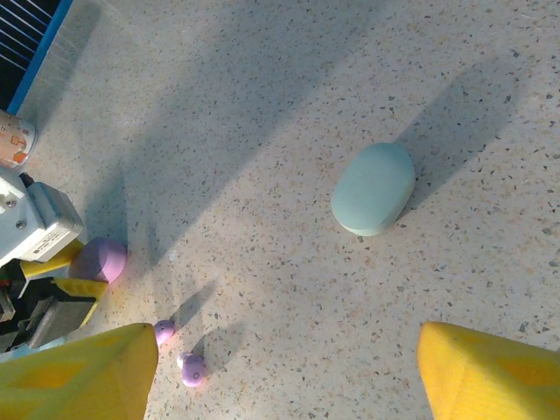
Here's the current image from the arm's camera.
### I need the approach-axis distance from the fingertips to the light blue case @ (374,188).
about 0.123 metres

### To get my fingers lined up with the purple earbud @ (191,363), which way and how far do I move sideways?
left by 0.067 metres

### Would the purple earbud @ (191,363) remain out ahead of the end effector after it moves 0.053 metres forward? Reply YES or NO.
YES

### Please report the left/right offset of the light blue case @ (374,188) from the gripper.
right by 0.054 metres

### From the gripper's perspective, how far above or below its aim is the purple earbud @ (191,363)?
down by 0.135 metres

